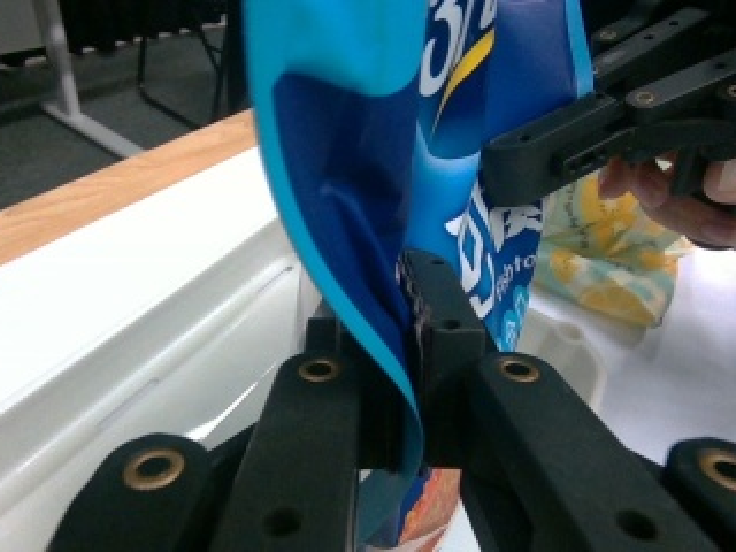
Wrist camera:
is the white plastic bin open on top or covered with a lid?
open on top
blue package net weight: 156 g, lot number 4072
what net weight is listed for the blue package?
The blue package's net weight is listed as 156 g.
Tell me whether the bag at column 362, row 139 is closer to the camera than the surface at column 688, row 320. Return a boolean.
true
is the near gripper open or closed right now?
It's closed.
How far would I have to move to get from the spot at column 350, row 175 to the bag at column 362, row 139 in a straight line? In centimetres, please.
0.6cm
How far into the scene is the surface at column 166, row 44, counting from the camera? In centimetres, please.
232.3cm
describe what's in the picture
Black gripper jaws hold a shiny blue package over a white plastic bin, with another black gripper and a person's fingers at the right.
How far is the spot at column 350, row 175 from me, looking through this camera? In centimetres, please.
7.6cm
